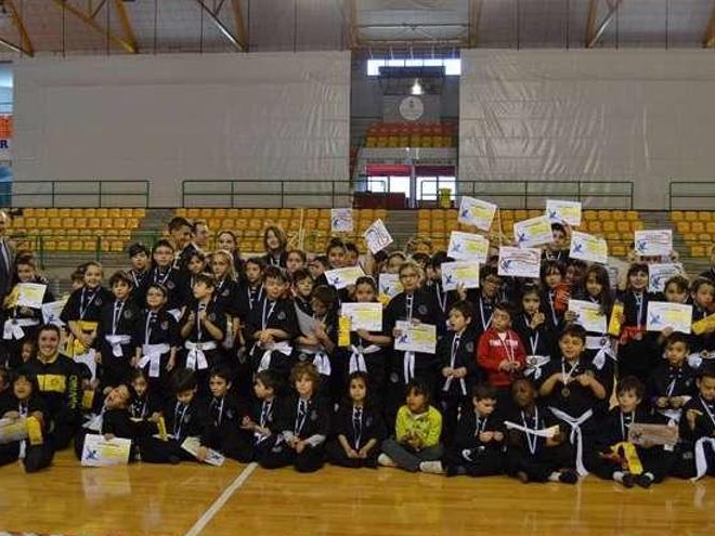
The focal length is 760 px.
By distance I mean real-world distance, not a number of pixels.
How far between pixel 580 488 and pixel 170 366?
3.09 metres

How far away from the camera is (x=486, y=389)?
5286 millimetres

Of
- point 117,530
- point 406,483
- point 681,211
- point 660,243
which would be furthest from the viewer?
point 681,211

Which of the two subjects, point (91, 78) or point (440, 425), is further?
point (91, 78)

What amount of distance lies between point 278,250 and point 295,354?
1335 mm

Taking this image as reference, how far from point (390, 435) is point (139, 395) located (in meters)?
1.91

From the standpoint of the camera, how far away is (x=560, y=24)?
20394mm

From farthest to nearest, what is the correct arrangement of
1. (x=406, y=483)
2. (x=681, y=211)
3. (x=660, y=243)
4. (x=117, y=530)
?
(x=681, y=211), (x=660, y=243), (x=406, y=483), (x=117, y=530)

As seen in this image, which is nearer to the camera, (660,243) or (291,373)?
(291,373)

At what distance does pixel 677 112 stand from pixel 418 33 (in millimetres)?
6948

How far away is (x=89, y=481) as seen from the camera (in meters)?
5.00

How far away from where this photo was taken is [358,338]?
590cm

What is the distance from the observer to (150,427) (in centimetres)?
560

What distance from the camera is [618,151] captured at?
19249mm

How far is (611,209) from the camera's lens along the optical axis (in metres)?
18.8

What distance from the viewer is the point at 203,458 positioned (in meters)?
5.37

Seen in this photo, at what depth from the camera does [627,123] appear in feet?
62.9

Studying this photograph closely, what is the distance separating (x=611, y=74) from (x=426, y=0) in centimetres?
513

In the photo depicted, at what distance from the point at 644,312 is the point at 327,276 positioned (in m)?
2.51

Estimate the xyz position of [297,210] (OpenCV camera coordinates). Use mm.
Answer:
(-1512, -1445, 19232)

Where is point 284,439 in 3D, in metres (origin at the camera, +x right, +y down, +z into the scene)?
(-0.51, 1.20, 5.37)

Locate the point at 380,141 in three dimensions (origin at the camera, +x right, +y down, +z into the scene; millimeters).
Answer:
(733, -3982, 23960)
